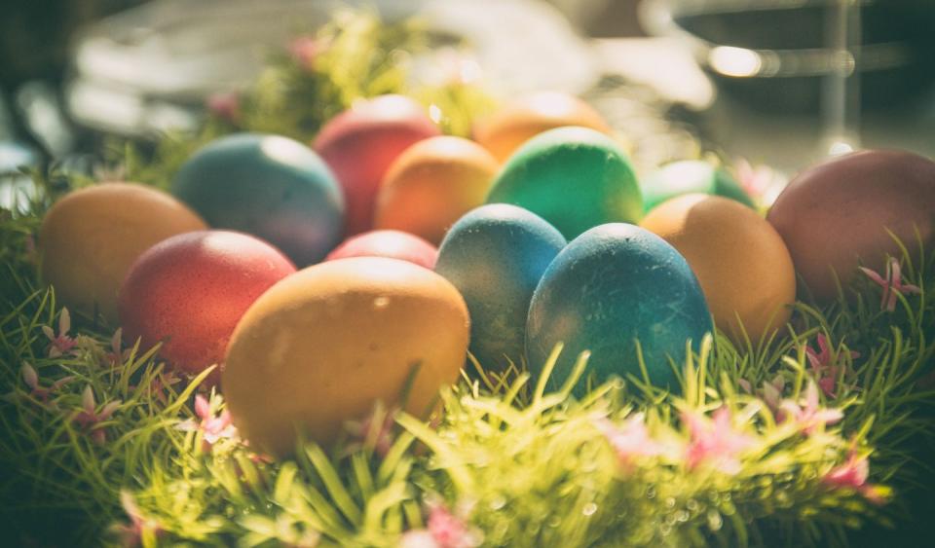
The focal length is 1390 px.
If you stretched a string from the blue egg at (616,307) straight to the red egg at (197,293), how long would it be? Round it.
Going straight from the blue egg at (616,307) to the red egg at (197,293) covers 4 inches.
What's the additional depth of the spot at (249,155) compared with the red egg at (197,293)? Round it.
With the red egg at (197,293) set to zero depth, the spot at (249,155) sits at 3 inches.
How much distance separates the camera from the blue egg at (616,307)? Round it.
From the viewpoint of this photo, the blue egg at (616,307) is 13 inches away.
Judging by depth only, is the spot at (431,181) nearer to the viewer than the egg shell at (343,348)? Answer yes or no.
No.
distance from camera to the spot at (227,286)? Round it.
The spot at (227,286) sits 14 inches from the camera.
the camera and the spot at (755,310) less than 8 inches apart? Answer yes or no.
No.
